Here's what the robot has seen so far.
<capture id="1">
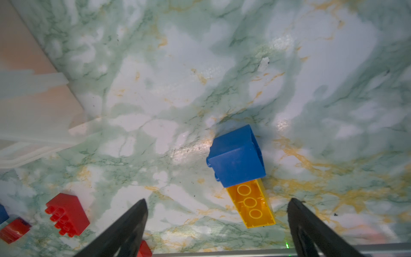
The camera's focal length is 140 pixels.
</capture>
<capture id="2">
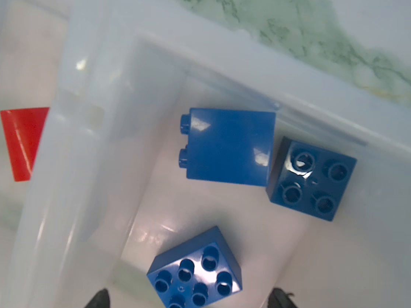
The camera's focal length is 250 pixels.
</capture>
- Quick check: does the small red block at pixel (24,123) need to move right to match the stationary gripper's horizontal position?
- yes
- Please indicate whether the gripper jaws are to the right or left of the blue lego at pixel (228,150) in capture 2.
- left
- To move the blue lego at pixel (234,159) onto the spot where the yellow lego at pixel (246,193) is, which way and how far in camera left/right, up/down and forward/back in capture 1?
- right 1.4 cm / down 3.6 cm / forward 2.6 cm
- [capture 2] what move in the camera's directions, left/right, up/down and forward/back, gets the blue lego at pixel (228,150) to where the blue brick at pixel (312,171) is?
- right 4.2 cm / down 0.9 cm / forward 0.8 cm
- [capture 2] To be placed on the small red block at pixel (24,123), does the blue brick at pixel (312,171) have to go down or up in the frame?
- up
